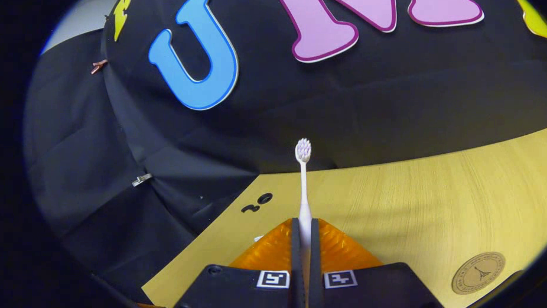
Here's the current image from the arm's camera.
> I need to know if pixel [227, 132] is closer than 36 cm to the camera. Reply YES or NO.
NO.
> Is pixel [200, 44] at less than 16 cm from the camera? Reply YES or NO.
NO.
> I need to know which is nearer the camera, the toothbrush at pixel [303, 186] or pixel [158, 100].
The toothbrush at pixel [303, 186].
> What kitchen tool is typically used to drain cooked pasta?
A colander.
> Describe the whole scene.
A gripper with black-and-white square markers and orange parts is holding a white toothbrush over a light wood-patterned table. Behind the table hangs black material decorated with large blue and pink letter shapes. A round brown coaster-like disc lies on the right side of the table, and some small black items lie on the left.
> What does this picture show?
A gripper holds a white toothbrush upright above a light wooden surface, with a black backdrop and colorful letters behind it.
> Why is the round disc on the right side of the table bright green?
It isn't green; it's brown.
